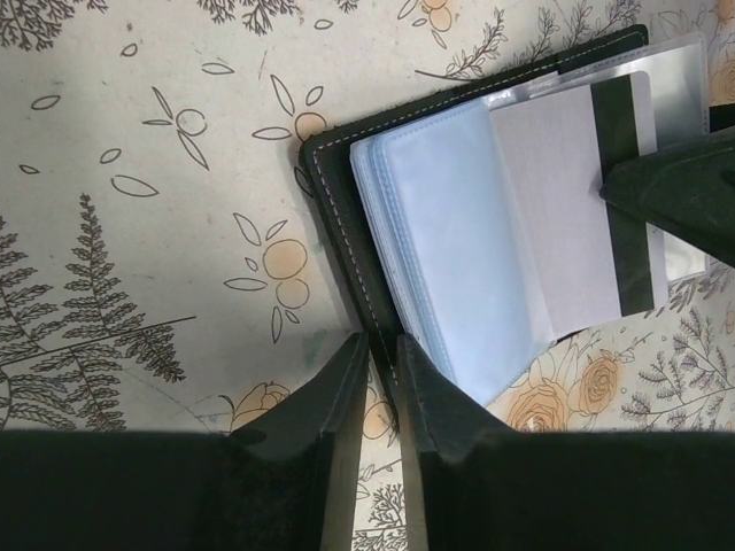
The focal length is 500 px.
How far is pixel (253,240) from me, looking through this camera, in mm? 133 mm
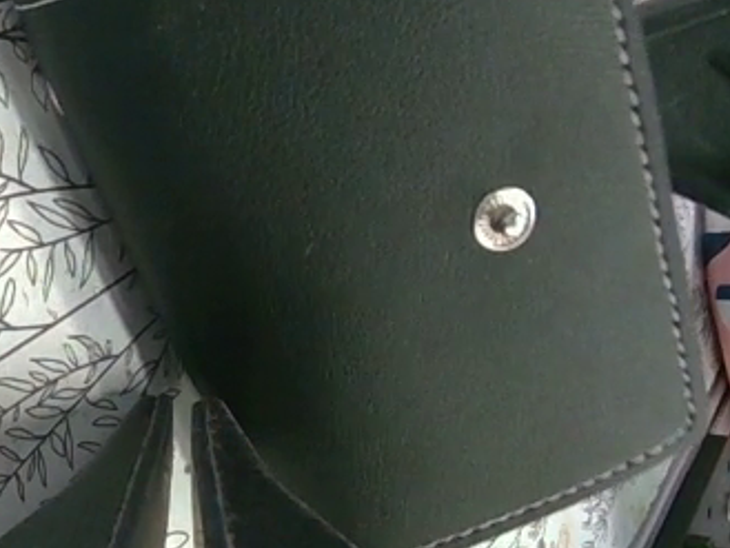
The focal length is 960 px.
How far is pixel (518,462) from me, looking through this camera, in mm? 151 mm
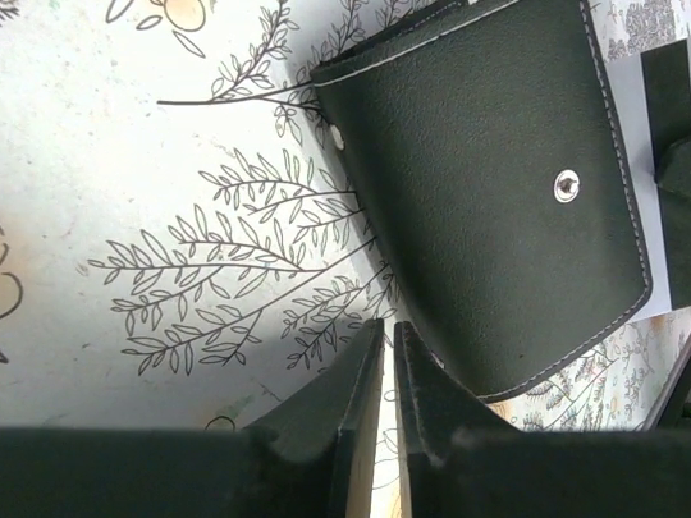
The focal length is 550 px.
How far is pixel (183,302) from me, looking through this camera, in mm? 113 mm
